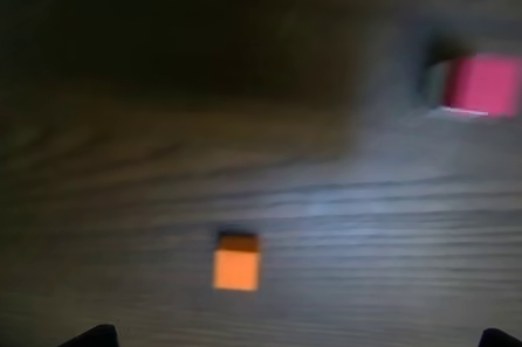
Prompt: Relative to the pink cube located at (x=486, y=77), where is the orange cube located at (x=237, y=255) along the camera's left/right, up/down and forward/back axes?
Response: Left: 127 mm; down: 91 mm; forward: 63 mm.

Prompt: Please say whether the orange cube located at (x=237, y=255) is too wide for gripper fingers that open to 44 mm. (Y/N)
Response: N.

